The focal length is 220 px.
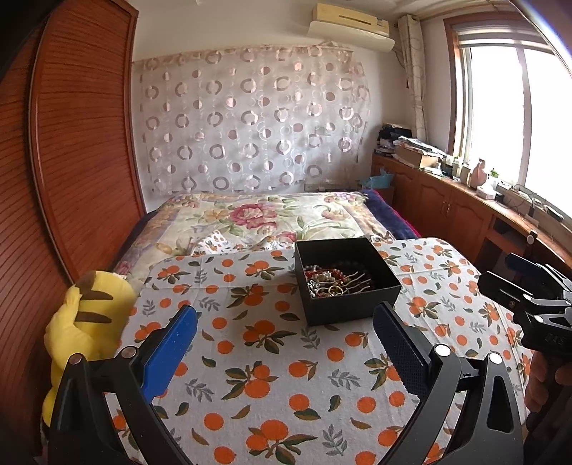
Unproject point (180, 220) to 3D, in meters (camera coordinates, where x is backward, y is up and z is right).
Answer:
(-1.077, 0.123, -0.565)

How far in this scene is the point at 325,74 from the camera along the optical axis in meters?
1.625

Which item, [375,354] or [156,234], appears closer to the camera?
[375,354]

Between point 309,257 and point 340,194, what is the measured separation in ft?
4.073

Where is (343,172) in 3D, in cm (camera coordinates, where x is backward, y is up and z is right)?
(-216.2, 74.4, 60.5)

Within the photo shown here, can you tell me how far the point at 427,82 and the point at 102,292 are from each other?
107.14 inches

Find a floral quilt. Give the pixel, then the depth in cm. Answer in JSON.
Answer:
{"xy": [265, 218], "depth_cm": 116.9}

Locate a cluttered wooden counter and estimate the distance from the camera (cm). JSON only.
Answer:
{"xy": [464, 190], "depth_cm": 109.0}

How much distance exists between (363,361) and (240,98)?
6.950 feet

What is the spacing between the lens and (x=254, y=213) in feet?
4.018

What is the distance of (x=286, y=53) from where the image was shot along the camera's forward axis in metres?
1.485

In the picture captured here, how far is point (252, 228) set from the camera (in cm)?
108.4

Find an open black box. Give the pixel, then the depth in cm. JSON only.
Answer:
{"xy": [358, 304], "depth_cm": 26.3}

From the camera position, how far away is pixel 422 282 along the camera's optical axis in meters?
0.343

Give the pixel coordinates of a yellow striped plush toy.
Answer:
(86, 322)

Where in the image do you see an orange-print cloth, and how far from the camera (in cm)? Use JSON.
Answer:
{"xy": [268, 358], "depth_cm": 23.8}

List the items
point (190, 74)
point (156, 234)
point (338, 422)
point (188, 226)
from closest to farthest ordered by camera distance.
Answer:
point (338, 422) < point (156, 234) < point (188, 226) < point (190, 74)

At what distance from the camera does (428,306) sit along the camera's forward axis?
292mm

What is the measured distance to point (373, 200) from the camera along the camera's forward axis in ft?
4.547

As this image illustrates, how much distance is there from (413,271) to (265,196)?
1164mm

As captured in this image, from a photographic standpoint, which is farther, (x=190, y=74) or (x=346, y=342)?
(x=190, y=74)

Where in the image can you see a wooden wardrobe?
(72, 161)

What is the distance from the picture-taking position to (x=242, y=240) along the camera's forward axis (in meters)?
0.997
